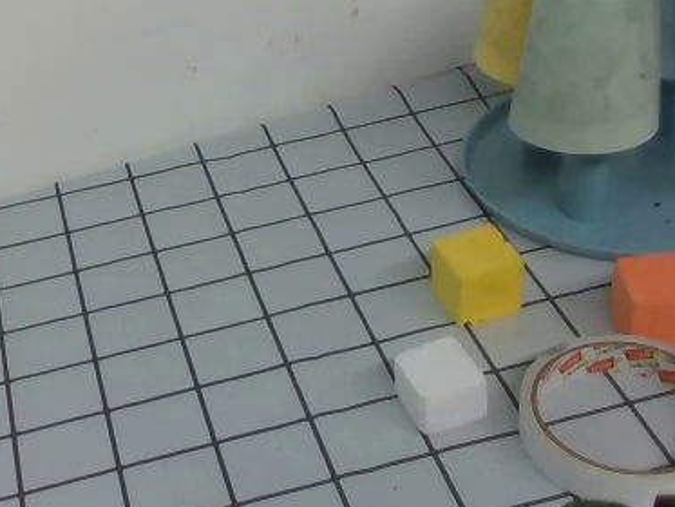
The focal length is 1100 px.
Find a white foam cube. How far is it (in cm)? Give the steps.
Position in the image: (440, 386)
Endpoints: (427, 345), (454, 425)
Apparent size = sqrt((454 - 427)^2 + (425 - 345)^2) = 84 px
True size ≈ 4.0 cm
Distance from the camera = focal length * true size / apparent size = 1100 * 4.0 / 84 = 52.4 cm
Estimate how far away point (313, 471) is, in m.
0.51
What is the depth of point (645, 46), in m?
0.54
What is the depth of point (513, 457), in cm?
50.3
